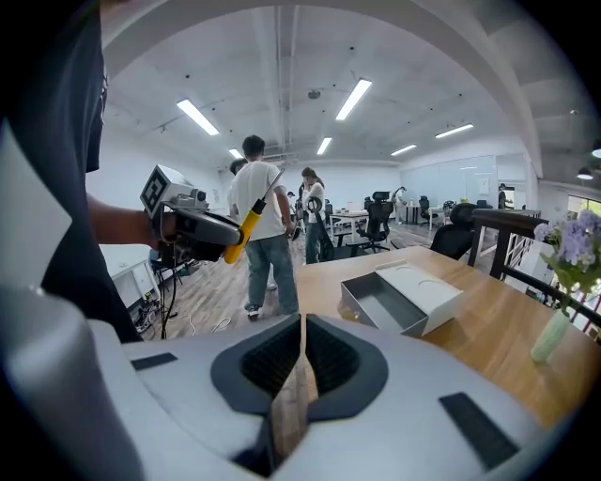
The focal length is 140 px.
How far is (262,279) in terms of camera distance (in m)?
1.327

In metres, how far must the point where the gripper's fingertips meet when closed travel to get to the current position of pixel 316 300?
0.376

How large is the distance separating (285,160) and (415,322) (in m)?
5.433

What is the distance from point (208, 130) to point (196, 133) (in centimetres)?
119.7

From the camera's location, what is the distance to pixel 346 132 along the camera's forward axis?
3632 mm

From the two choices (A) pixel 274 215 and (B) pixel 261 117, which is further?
(B) pixel 261 117

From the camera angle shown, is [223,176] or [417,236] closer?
[417,236]

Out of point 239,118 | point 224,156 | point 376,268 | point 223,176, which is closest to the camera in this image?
point 376,268

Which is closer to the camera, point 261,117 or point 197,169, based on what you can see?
point 261,117

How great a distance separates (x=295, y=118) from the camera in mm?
2936

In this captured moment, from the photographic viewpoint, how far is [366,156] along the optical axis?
472.4cm

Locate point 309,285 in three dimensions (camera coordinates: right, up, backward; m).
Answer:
(0.029, -0.170, -0.549)

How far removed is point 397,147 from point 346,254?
5.483m

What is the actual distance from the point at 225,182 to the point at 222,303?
4.764 metres

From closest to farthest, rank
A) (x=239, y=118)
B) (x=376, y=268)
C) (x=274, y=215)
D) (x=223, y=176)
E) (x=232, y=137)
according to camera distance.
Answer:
(x=376, y=268), (x=274, y=215), (x=239, y=118), (x=232, y=137), (x=223, y=176)

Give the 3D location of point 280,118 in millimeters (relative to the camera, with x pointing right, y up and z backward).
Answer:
(-530, 3005, -2785)

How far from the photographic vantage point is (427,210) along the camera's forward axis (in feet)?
12.529

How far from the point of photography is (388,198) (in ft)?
6.870

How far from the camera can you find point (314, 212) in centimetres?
143.0

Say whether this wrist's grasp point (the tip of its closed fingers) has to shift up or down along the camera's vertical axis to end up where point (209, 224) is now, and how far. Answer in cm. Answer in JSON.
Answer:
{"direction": "up", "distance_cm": 7.7}

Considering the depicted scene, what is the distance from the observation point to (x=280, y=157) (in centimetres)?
450.8

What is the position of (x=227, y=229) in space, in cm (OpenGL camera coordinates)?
(-10.1, 1.7, -17.8)

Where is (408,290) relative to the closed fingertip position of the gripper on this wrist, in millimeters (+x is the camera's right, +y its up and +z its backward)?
(290, -75, -206)

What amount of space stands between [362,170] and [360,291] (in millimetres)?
5730

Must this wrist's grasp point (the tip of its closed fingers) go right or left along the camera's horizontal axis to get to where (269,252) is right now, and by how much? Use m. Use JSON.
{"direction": "left", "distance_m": 0.270}

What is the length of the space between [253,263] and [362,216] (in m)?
2.309

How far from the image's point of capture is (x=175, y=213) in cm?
16.0
